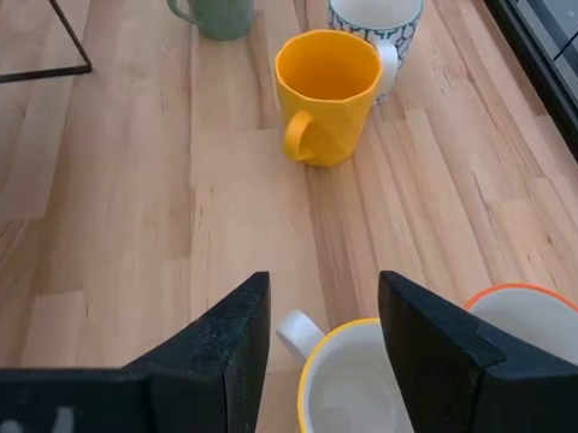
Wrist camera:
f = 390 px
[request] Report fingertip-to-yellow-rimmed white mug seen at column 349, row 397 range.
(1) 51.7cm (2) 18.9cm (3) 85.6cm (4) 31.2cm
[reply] 2
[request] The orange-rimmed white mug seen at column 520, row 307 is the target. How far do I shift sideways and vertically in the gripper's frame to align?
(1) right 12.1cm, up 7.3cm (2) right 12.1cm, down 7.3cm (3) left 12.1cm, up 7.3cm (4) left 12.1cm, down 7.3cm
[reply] 2
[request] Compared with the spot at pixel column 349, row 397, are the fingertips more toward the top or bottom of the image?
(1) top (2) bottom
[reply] 1
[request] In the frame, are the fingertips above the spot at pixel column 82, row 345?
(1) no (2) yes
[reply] 2
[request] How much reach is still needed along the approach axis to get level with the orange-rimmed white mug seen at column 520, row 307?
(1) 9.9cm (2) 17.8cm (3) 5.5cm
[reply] 1
